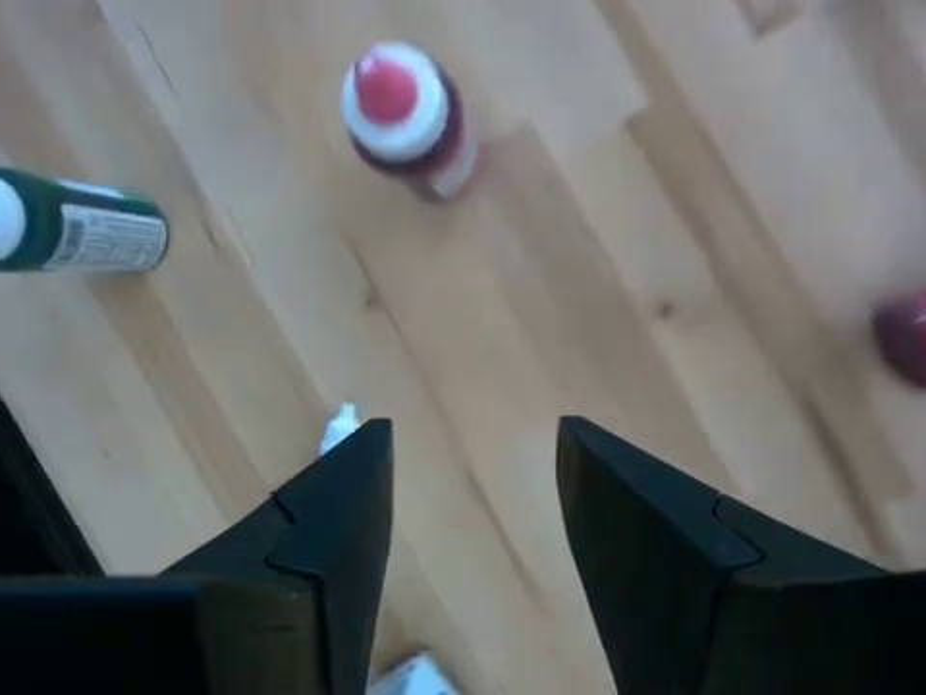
Suppose the bottle at (4, 219) moved straight down the image without any sideways drift. Would it end up in the right half of the frame?
no
Would the bottle at (4, 219) get closer to the centre if the camera's view shifted left?
yes
